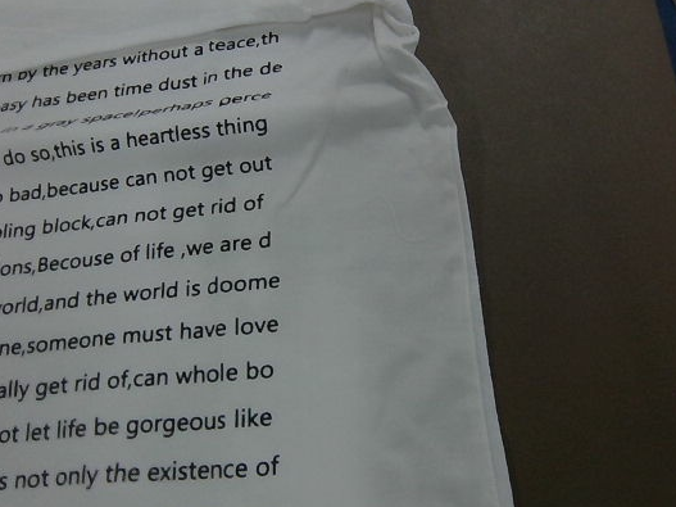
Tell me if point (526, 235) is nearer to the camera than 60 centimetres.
Yes
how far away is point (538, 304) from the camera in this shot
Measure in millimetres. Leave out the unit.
282
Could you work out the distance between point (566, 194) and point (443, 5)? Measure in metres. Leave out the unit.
0.134
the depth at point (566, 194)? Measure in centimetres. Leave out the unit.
29.4
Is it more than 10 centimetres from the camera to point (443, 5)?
Yes
